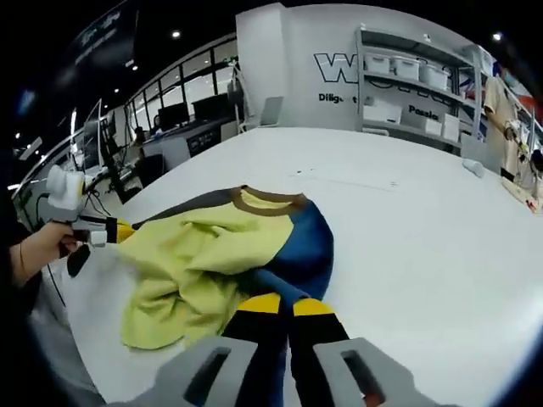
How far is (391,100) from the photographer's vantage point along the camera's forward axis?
167.6 cm

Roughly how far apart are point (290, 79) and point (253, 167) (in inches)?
88.12

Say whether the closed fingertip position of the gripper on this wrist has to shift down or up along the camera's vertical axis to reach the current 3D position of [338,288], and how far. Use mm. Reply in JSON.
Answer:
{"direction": "down", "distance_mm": 28}

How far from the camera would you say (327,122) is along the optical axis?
2.205 m

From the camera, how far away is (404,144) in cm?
63.7

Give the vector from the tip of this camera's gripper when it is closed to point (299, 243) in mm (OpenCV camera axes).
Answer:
(10, -18, 80)

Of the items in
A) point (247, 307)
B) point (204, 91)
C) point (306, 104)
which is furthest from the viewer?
point (204, 91)

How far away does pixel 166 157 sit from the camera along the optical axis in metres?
1.874

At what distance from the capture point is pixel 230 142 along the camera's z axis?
0.756 m

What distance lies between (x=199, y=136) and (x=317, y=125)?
62.28 inches

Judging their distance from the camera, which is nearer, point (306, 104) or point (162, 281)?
point (162, 281)

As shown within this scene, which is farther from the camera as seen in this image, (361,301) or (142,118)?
(142,118)

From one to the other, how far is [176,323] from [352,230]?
0.843 feet

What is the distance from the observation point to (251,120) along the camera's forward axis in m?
2.214

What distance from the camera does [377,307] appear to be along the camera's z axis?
0.150 meters

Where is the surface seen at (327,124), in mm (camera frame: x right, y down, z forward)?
(637, -1228, 2217)

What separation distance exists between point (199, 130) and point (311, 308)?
224.0 centimetres

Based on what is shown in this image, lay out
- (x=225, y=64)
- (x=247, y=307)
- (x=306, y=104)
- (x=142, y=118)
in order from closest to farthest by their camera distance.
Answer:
(x=247, y=307)
(x=306, y=104)
(x=225, y=64)
(x=142, y=118)

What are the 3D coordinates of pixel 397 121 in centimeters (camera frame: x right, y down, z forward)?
(131.4, -102.8, 151.8)

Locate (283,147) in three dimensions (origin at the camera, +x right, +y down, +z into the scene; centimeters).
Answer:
(0.9, -23.3, 60.9)

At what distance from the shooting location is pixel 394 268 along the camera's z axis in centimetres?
18.4

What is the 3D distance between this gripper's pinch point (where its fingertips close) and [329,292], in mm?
69

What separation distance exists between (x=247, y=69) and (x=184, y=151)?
4.562 feet

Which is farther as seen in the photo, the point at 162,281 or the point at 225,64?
the point at 225,64

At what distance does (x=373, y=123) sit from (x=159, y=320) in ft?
6.590

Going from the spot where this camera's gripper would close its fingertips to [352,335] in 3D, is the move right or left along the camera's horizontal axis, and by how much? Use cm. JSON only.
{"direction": "right", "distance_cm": 5.7}

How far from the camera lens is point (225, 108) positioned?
2.293 m
